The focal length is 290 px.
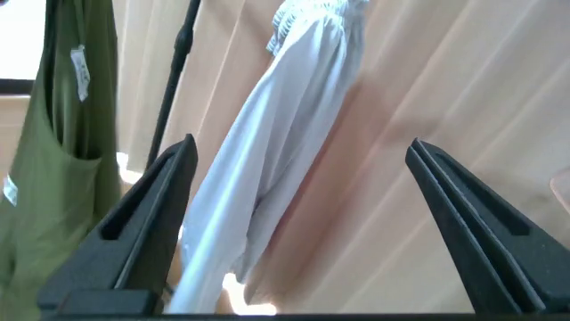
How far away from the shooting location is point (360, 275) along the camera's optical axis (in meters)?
0.75

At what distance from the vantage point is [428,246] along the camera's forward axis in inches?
25.06

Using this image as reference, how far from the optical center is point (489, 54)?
0.48 metres

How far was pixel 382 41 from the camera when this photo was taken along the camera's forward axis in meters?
0.55

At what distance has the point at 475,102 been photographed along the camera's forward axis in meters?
0.51

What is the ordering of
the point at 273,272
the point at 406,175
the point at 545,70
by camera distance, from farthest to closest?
the point at 273,272 → the point at 406,175 → the point at 545,70

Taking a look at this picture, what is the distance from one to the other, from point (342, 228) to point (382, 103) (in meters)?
0.32

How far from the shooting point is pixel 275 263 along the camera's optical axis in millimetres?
882

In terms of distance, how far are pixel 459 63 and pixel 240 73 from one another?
48.3 centimetres

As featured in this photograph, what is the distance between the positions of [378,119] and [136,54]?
29.34 inches

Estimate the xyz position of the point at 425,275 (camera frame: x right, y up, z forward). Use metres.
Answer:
(0.320, -0.257, 0.657)

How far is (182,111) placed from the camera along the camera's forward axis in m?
0.88

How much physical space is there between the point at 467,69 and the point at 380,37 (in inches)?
6.35

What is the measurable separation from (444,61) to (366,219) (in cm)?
37.0

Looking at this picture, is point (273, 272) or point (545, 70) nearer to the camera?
point (545, 70)

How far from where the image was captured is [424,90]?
0.54m

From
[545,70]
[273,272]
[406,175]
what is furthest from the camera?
[273,272]

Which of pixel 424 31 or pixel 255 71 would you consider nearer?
pixel 424 31

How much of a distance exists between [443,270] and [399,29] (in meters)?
0.51

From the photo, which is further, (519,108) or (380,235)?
(380,235)

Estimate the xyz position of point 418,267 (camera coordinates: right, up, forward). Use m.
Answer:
(0.305, -0.240, 0.660)

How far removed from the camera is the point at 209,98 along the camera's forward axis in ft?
2.66

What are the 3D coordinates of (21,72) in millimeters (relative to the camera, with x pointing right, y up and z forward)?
(-1129, 386, 1244)
